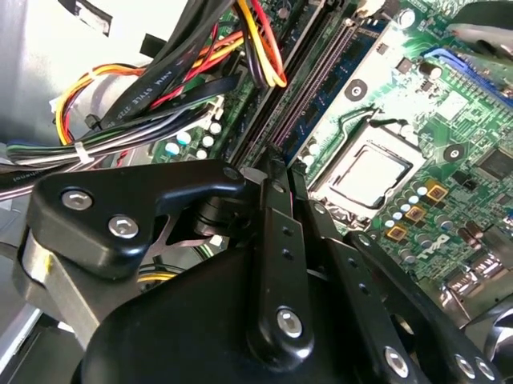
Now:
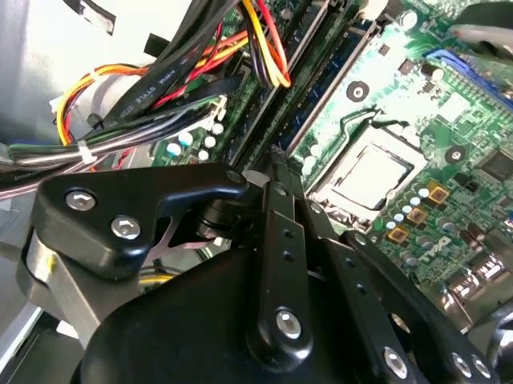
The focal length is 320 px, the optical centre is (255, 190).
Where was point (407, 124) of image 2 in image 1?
[406, 122]
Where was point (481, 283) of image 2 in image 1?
[479, 280]
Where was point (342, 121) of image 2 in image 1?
[340, 120]
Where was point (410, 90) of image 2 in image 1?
[409, 89]
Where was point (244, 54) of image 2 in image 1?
[241, 53]
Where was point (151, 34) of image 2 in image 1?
[147, 35]
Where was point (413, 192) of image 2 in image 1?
[411, 190]
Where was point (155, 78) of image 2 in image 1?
[152, 80]
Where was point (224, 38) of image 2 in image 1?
[221, 37]
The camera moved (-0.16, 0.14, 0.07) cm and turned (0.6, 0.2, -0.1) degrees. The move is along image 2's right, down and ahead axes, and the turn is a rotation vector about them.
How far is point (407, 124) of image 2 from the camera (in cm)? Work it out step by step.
Same point in image 1: (406, 122)
Lens distortion: small
With the camera's turn undone = (406, 122) rotated by (-0.6, -0.2, 0.1) degrees = (404, 126)
Parallax in x = 404 - 407 = -3 px, too small to triangulate
Depth by eye ~ 17.6 cm
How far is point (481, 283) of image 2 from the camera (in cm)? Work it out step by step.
Same point in image 1: (479, 280)
Lens distortion: small
With the camera's turn undone = (479, 280) rotated by (-0.6, -0.2, 0.1) degrees = (478, 284)
Parallax in x = 478 - 481 = -3 px, too small to triangulate
Depth by eye ~ 23.4 cm
